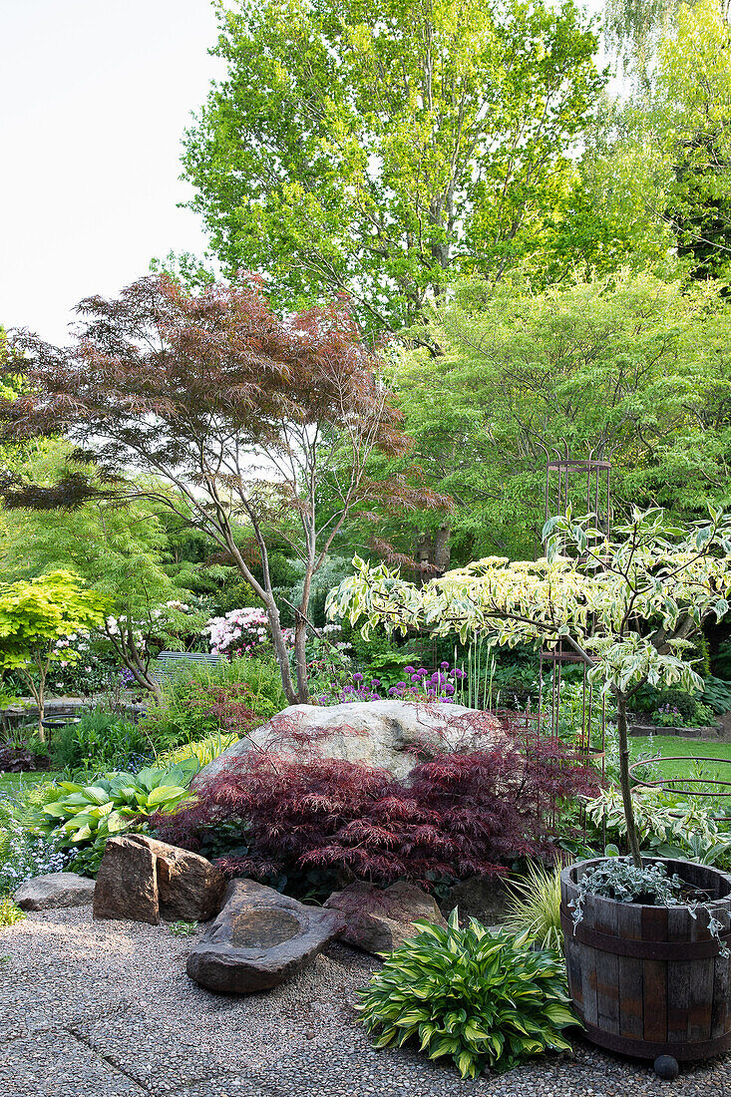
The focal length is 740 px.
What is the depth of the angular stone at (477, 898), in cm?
387.5
